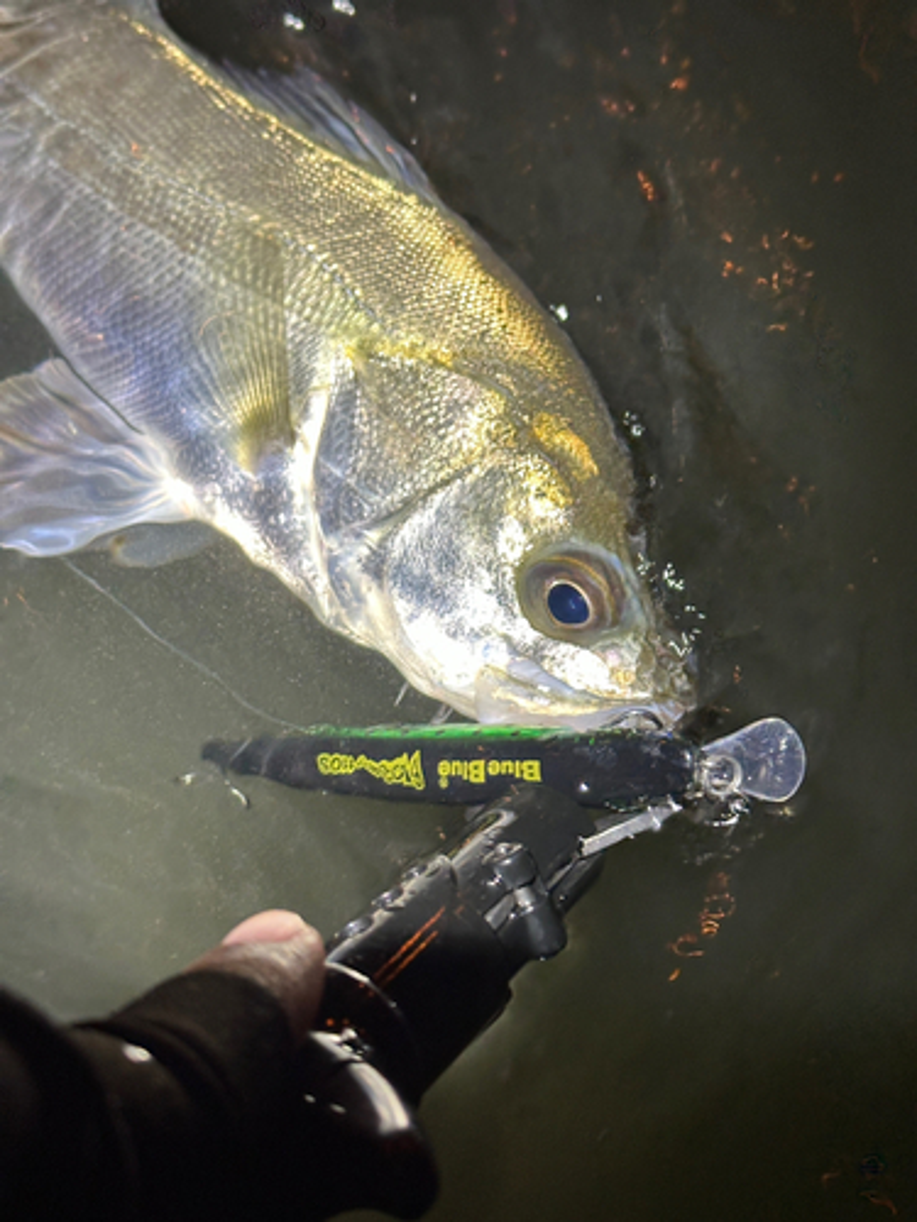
In real life, the fishing lure at (526, 758) is about 130 mm long.
